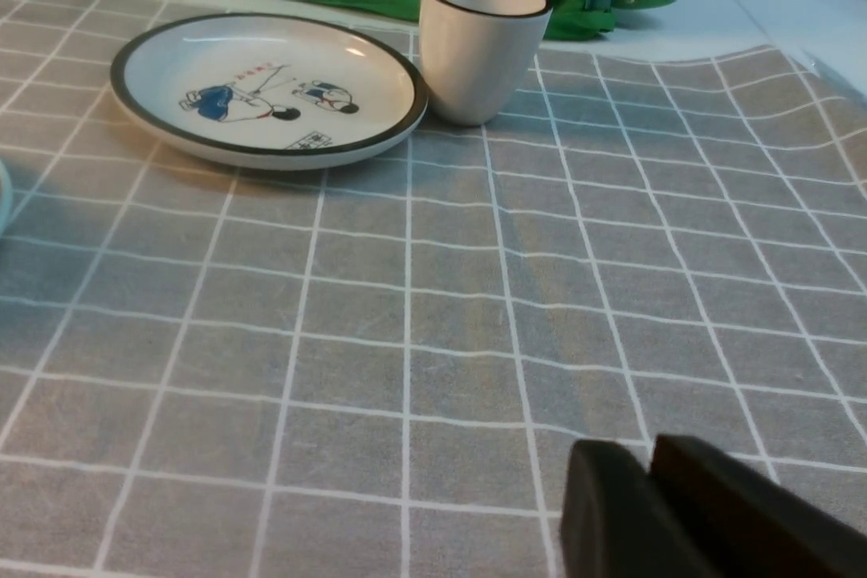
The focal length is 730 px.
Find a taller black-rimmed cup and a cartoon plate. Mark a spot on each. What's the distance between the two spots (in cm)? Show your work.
Taller black-rimmed cup: at (482, 63), depth ≈ 43.9 cm
Cartoon plate: at (268, 97), depth ≈ 46.5 cm
Difference across the image ≈ 13.3 cm
Depth difference = 46.5 - 43.9 = 2.6 cm
Distance = √(difference across the image² + depth difference²) = √(13.3² + 2.6²) = 13.6 cm
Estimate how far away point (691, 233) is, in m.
0.416
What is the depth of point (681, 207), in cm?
43.6
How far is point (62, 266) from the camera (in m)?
0.335
